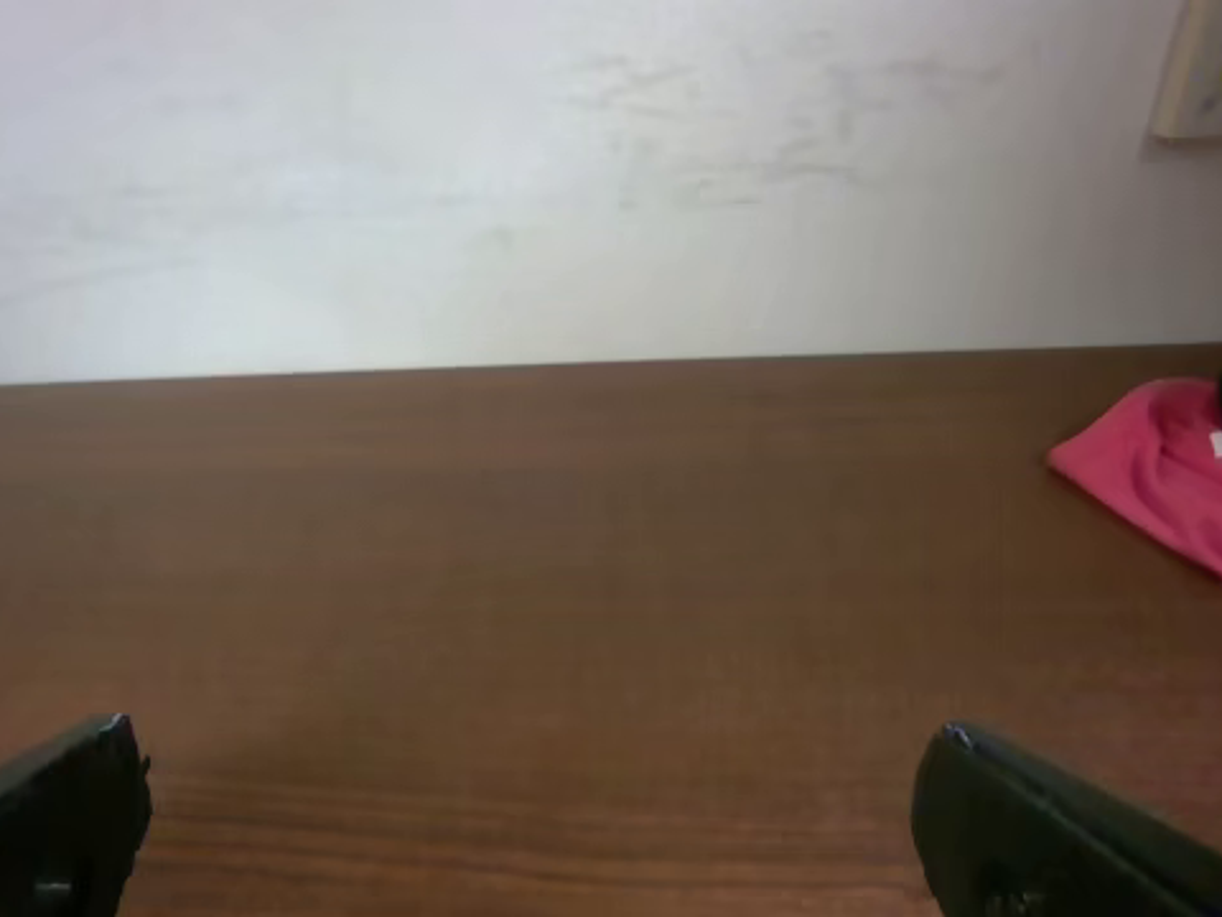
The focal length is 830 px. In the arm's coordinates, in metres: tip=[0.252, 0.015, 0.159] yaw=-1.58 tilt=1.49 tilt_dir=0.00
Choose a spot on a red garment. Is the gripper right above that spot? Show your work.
Red garment: at (1151, 459)
Where the gripper would land: below the image
Offset right in the image ~ 0.302 m
Offset up in the image ~ 0.299 m
Image right, in the arm's axes = (cos(yaw), sin(yaw)) = (cos(-1.58), sin(-1.58)) = (-0.009, -1.000)
Image up, in the arm's axes = (-sin(yaw), cos(yaw)) = (1.000, -0.009)
Move = offset right * image right + offset up * image up = 0.302 * (-0.009, -1.000) + 0.299 * (1.000, -0.009) = (0.296, -0.305) m
New position = tip + move = (0.252, 0.015) + (0.296, -0.305) = (0.548, -0.290) m
Distance to move = sqrt(0.296**2 + (-0.305)**2) = 0.425 m
Lined up (within 0.02 m)? 0.425 >= 0.02, so no
